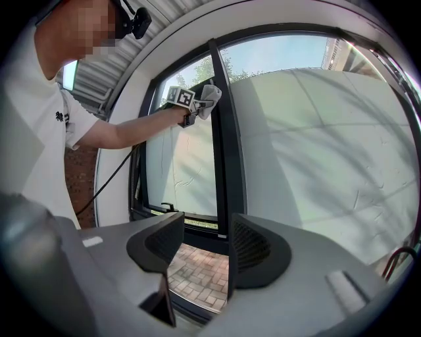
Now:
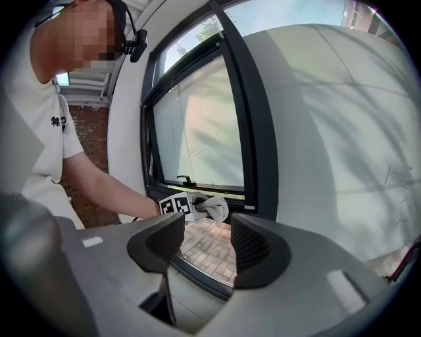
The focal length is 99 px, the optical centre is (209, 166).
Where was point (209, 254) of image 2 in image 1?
[191, 281]
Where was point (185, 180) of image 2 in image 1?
[168, 207]
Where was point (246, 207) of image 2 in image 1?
[219, 236]
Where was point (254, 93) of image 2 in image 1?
[228, 143]
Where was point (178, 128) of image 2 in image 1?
[167, 158]
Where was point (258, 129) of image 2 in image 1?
[229, 173]
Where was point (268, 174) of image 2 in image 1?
[236, 209]
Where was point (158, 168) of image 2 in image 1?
[144, 192]
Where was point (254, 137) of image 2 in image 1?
[226, 179]
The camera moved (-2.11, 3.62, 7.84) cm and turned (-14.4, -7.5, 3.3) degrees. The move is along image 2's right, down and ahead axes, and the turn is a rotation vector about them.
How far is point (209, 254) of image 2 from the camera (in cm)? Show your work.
In image 1: (191, 281)
Lens distortion: too large to triangulate
Depth ≈ 102.0 cm
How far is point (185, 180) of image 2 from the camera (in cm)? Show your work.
In image 1: (168, 207)
Lens distortion: small
Without the rotation = (168, 207) rotated by (14.4, 7.5, -3.3) degrees = (186, 181)
Disparity in x = 186 - 185 = 1 px, too small to triangulate
Depth ≈ 65.3 cm
